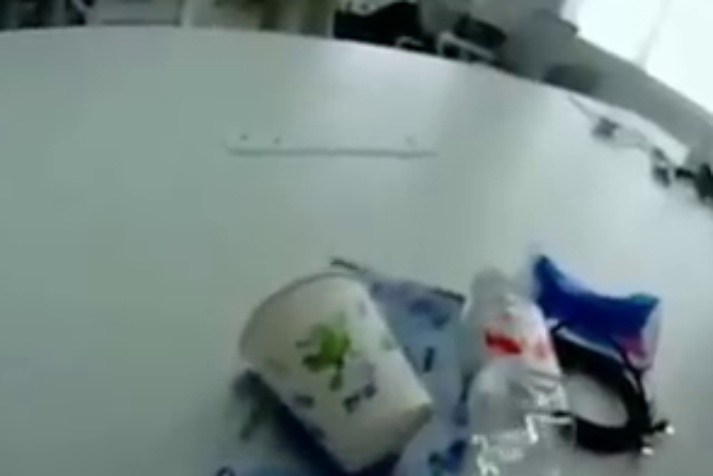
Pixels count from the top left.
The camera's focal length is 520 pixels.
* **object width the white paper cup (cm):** 6
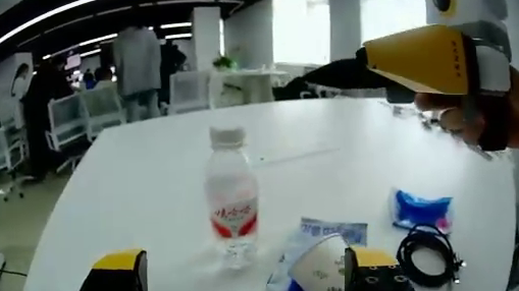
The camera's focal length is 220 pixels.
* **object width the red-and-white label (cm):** 5
